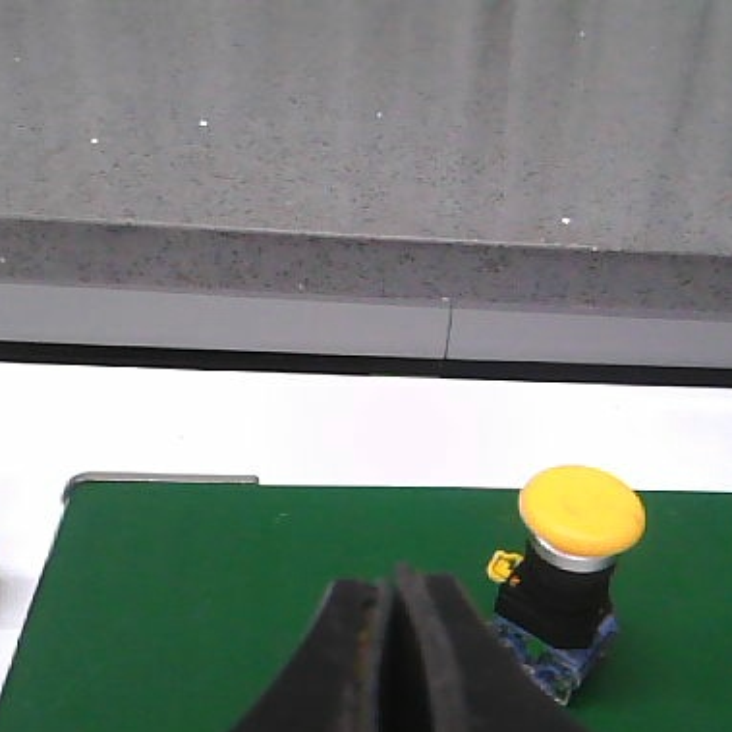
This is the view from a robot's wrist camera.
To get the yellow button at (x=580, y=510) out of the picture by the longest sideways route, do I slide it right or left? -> left
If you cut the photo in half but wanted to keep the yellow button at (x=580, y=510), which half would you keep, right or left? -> right
